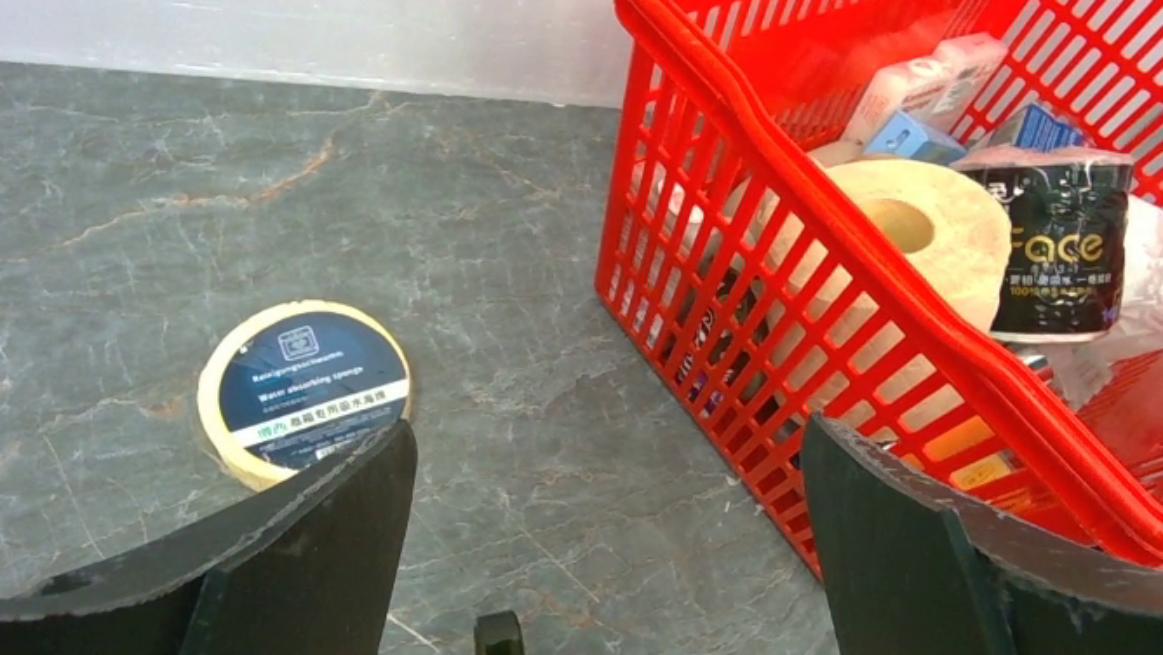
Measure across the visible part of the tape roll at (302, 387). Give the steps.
Physical span ≈ 10.5 cm
Opposite edges: (204, 430), (391, 336)
Span in the image = √((391 − 204)² + (430 − 336)²) = 209 px
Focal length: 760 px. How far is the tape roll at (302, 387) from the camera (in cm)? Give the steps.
Distance = focal length × physical span ÷ span in the image = 760 × 10.5 ÷ 209 = 38.2 cm
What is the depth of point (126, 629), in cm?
6.1
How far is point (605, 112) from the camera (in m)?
0.628
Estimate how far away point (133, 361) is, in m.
0.423
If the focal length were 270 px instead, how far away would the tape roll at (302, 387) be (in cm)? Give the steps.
Distance = focal length × physical span ÷ span in the image = 270 × 10.5 ÷ 209 = 13.6 cm
